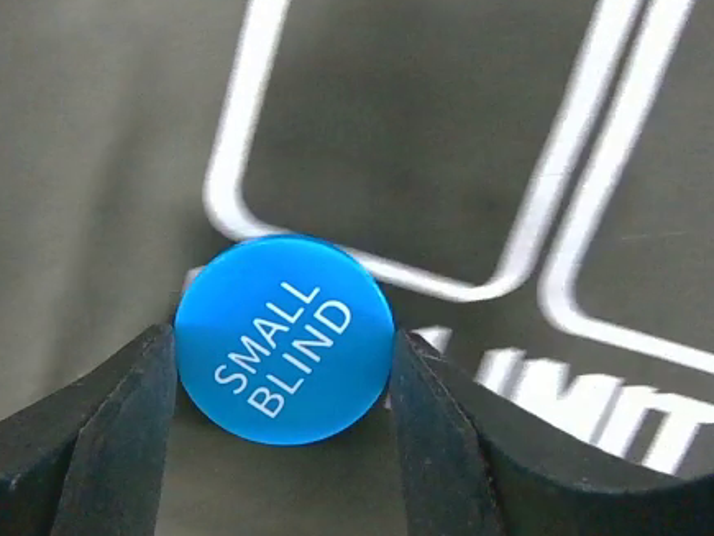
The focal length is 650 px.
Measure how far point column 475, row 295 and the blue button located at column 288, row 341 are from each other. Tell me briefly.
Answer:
Best guess: 2 inches.
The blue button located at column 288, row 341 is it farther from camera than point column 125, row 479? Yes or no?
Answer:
Yes
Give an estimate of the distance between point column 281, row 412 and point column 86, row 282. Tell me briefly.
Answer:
2 inches
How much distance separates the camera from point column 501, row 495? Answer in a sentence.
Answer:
The camera is 3 inches from point column 501, row 495.
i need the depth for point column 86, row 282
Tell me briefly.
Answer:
Close to 6 inches.
